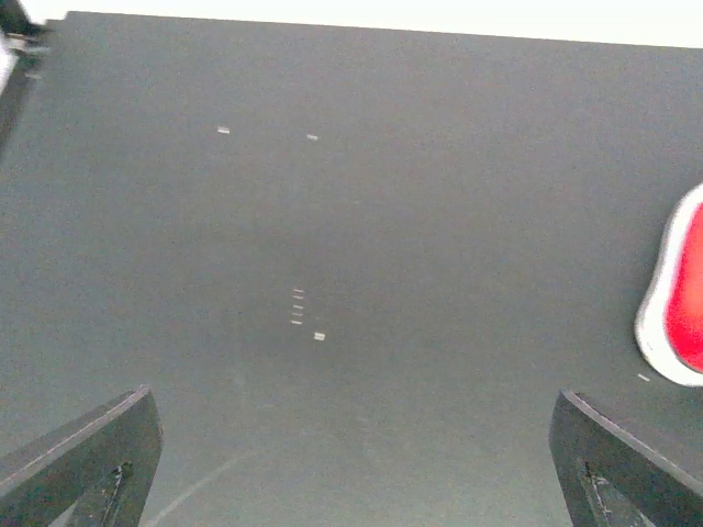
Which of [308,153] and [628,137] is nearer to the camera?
[308,153]

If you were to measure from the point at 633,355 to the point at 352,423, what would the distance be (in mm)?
235

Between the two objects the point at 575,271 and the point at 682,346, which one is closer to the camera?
the point at 682,346

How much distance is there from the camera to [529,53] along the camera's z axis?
52.5 cm

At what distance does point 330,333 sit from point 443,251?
123mm

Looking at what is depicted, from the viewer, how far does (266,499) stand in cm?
27.3

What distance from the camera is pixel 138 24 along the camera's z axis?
48.5cm

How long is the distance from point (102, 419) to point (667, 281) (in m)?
0.424

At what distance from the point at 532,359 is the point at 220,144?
33.5 centimetres

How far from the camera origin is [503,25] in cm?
53.5

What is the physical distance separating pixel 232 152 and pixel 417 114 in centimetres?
19.6

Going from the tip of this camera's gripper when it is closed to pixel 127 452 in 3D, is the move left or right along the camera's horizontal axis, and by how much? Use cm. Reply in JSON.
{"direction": "left", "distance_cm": 4.4}

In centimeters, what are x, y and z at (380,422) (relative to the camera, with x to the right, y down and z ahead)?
(2.0, 10.9, 30.2)

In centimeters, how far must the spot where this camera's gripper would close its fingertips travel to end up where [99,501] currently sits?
5.2

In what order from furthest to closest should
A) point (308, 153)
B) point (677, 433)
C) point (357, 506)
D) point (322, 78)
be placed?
point (322, 78) > point (308, 153) > point (677, 433) > point (357, 506)

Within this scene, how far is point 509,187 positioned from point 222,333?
295 millimetres

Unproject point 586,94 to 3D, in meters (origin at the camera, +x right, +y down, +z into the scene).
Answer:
(0.272, -0.201, 0.497)

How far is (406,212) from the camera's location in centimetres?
39.1

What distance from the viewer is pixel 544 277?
0.372m

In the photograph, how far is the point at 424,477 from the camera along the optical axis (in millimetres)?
287

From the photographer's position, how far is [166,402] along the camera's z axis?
29.5cm

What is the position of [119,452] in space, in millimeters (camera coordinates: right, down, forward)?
(-43, 35, 79)

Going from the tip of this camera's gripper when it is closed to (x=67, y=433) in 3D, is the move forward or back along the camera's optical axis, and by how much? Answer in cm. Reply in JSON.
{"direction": "back", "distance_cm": 2.6}

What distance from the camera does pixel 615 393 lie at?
1.075ft

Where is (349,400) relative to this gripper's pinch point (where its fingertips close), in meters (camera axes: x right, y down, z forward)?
(-0.003, 0.062, 0.211)

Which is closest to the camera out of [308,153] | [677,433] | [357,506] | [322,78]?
[357,506]

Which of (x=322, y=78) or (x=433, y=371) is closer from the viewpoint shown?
(x=433, y=371)
